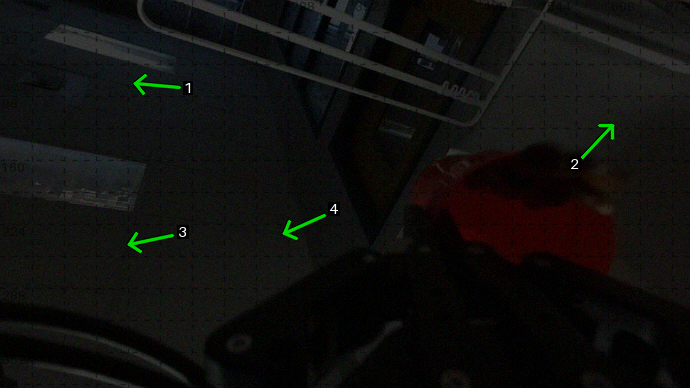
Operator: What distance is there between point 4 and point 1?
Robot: approximately 169 centimeters
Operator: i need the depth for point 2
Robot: approximately 96 centimeters
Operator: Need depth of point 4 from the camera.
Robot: approximately 226 centimeters
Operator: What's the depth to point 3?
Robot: approximately 174 centimeters
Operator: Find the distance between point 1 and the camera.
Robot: approximately 288 centimeters
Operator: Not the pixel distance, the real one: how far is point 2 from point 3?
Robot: approximately 183 centimeters
